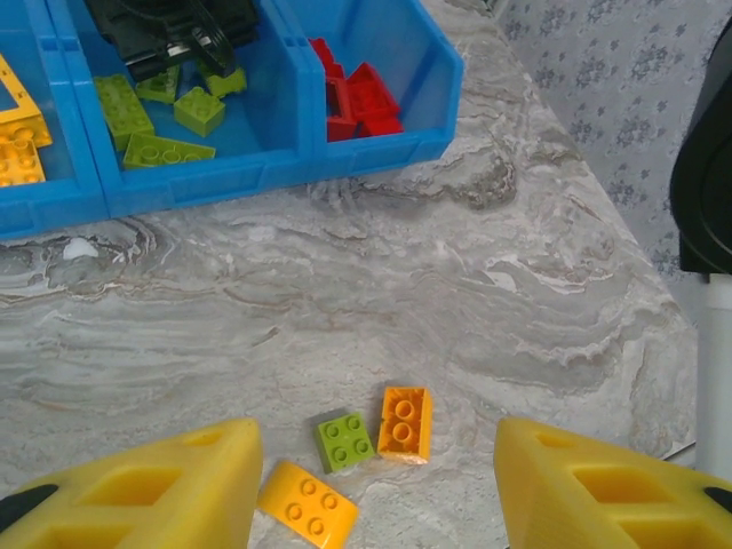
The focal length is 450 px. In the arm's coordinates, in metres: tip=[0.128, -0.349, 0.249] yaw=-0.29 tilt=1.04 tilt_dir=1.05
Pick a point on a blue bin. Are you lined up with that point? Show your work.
Blue bin: at (70, 199)
Where the gripper would land, going straight down: (242, 512)
Offset right in the picture ≈ -0.140 m
Offset up in the picture ≈ 0.170 m
Picture right, in the arm's axes = (cos(yaw), sin(yaw)) = (cos(-0.29), sin(-0.29)) = (0.958, -0.286)
Picture up, in the arm's axes = (-sin(yaw), cos(yaw)) = (0.286, 0.958)
Move = offset right × picture right + offset up × picture up = -0.140 × (0.958, -0.286) + 0.170 × (0.286, 0.958) = (-0.086, 0.203) m
Target = tip + move = (0.128, -0.349) + (-0.086, 0.203) = (0.042, -0.146) m
Distance to move = √((-0.086)² + 0.203²) = 0.220 m
Lined up (within 0.02 m)? 0.220 ≥ 0.02, so no
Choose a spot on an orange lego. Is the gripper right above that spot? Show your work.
Orange lego: at (295, 498)
Where the gripper would land, going straight down: (242, 512)
Offset right in the picture ≈ 0.029 m
Offset up in the picture ≈ 0.008 m
Picture right, in the arm's axes = (cos(yaw), sin(yaw)) = (cos(-0.29), sin(-0.29)) = (0.958, -0.286)
Picture up, in the arm's axes = (-sin(yaw), cos(yaw)) = (0.286, 0.958)
Move = offset right × picture right + offset up × picture up = 0.029 × (0.958, -0.286) + 0.008 × (0.286, 0.958) = (0.030, -0.001) m
Target = tip + move = (0.128, -0.349) + (0.030, -0.001) = (0.158, -0.350) m
Distance to move = √(0.030² + (-0.001)²) = 0.030 m
Lined up (within 0.02 m)? 0.030 ≥ 0.02, so no
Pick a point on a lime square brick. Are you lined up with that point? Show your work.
Lime square brick: at (344, 443)
Where the gripper would land, going straight down: (242, 512)
Offset right in the picture ≈ 0.059 m
Offset up in the picture ≈ 0.043 m
Picture right, in the arm's axes = (cos(yaw), sin(yaw)) = (cos(-0.29), sin(-0.29)) = (0.958, -0.286)
Picture up, in the arm's axes = (-sin(yaw), cos(yaw)) = (0.286, 0.958)
Move = offset right × picture right + offset up × picture up = 0.059 × (0.958, -0.286) + 0.043 × (0.286, 0.958) = (0.069, 0.024) m
Target = tip + move = (0.128, -0.349) + (0.069, 0.024) = (0.197, -0.325) m
Distance to move = √(0.069² + 0.024²) = 0.073 m
Lined up (within 0.02 m)? 0.073 ≥ 0.02, so no
